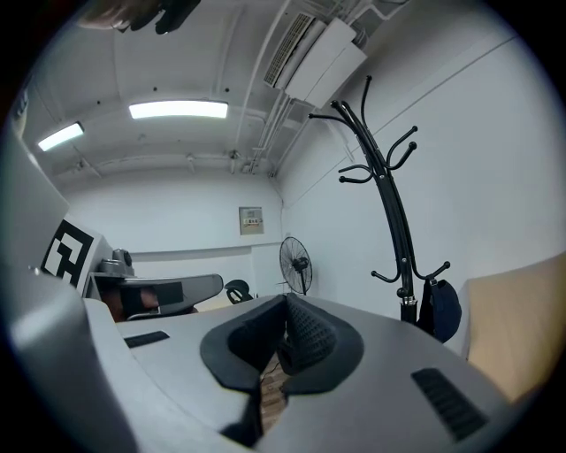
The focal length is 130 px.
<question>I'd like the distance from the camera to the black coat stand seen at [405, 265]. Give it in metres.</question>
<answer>Depth: 0.304 m.</answer>
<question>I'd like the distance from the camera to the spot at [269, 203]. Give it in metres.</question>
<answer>Depth: 2.843 m.</answer>
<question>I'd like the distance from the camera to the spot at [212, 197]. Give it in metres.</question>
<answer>Depth: 2.384 m.</answer>
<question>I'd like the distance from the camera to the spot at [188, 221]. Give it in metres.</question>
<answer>Depth: 2.124 m.</answer>
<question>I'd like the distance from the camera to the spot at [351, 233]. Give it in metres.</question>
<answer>Depth: 1.449 m.</answer>
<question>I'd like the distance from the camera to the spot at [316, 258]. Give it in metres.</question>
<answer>Depth: 1.996 m.</answer>
